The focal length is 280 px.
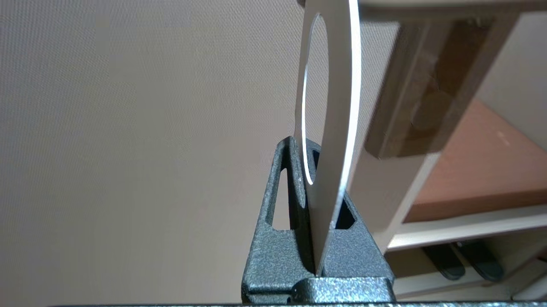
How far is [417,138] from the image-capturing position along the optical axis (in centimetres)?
23.8

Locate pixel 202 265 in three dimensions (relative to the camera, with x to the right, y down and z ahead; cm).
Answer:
(-8.6, 13.2, 34.3)

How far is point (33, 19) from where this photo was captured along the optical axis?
0.142 meters

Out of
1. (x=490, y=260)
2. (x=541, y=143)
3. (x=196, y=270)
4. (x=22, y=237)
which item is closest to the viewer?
(x=22, y=237)

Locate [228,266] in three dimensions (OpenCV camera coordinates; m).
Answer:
(-0.056, 0.139, 0.358)

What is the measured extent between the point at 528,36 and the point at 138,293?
1107mm

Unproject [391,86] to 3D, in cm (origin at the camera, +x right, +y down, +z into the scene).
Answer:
(8.7, -5.3, 20.1)

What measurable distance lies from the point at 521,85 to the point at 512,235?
0.476m

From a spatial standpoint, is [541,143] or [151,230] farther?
[541,143]

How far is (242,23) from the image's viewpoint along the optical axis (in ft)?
0.539

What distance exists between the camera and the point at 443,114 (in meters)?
0.223

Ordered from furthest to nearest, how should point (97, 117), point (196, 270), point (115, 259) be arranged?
point (196, 270) → point (115, 259) → point (97, 117)

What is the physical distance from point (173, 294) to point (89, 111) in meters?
0.293

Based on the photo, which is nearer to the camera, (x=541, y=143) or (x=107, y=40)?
(x=107, y=40)

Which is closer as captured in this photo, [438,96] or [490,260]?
[438,96]

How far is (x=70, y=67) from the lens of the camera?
161 mm

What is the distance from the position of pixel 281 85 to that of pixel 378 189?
0.609 feet

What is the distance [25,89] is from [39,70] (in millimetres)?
17

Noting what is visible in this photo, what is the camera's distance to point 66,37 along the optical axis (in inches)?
5.91

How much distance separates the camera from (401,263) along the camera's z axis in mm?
986

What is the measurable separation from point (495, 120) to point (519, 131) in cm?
6.9

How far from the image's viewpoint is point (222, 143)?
222 millimetres

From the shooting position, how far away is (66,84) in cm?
16.6
